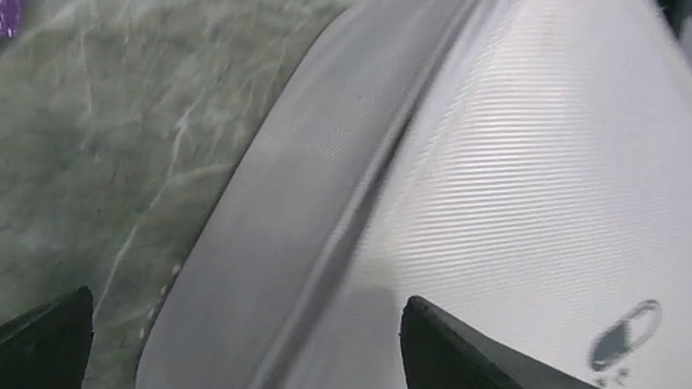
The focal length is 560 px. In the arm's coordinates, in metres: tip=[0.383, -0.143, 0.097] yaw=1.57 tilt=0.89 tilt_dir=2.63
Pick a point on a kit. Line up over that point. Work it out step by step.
Kit: at (526, 178)
Going straight down, the gripper lands at: (143, 256)
Gap right in the picture: about 0.090 m
Gap up in the picture: about 0.034 m
Picture right, in the arm's axes = (cos(yaw), sin(yaw)) = (cos(1.57), sin(1.57)) = (0.001, 1.000)
Picture up, in the arm's axes = (-sin(yaw), cos(yaw)) = (-1.000, 0.001)
Move = gap right * picture right + gap up * picture up = 0.090 * (0.001, 1.000) + 0.034 * (-1.000, 0.001) = (-0.034, 0.090) m
Target = tip + move = (0.383, -0.143) + (-0.034, 0.090) = (0.349, -0.053) m
Distance to move = sqrt((-0.034)^2 + 0.090^2) = 0.096 m
Already lined up (within 0.02 m)? 0.096 >= 0.02, so no
